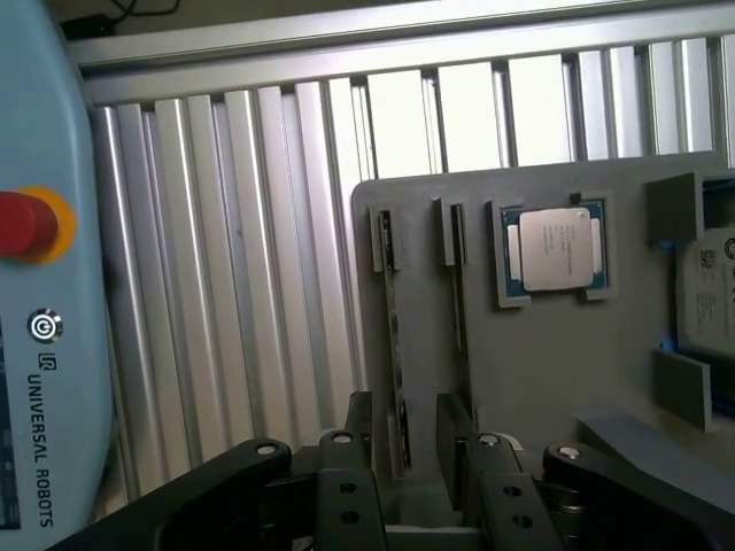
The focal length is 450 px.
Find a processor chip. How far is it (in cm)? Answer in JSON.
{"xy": [557, 247], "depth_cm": 23.6}
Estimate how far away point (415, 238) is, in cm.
25.1
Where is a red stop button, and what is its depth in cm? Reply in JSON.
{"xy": [29, 226], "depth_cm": 19.9}
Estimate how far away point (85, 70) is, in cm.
25.5
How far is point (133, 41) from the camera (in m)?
0.250
